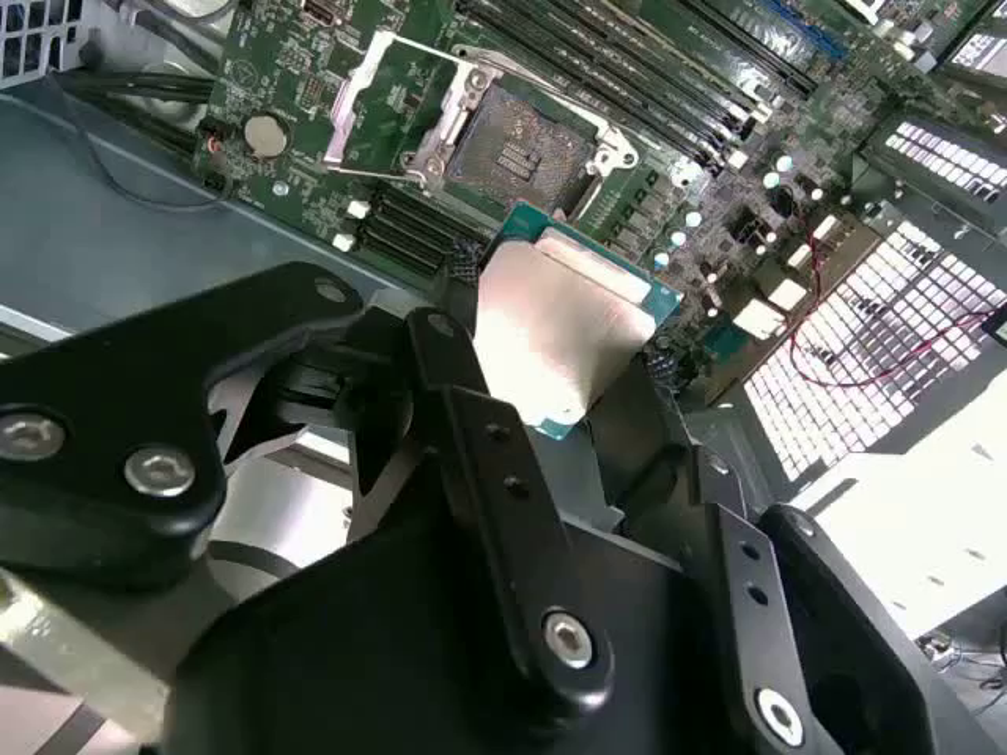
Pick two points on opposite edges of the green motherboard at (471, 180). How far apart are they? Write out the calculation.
True size ≈ 32.5 cm
Edge pixels: (205, 180), (848, 180)
Apparent size = 848 - 205 = 643 px
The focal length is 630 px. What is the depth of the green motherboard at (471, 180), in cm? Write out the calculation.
Distance from the camera = focal length · true size / apparent size = 630 · 32.5 / 643 = 31.8 cm
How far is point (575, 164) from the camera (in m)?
0.309
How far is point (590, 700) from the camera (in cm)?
5.8
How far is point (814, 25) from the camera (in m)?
0.263
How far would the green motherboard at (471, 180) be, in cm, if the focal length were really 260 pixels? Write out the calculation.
Distance from the camera = focal length · true size / apparent size = 260 · 32.5 / 643 = 13.1 cm
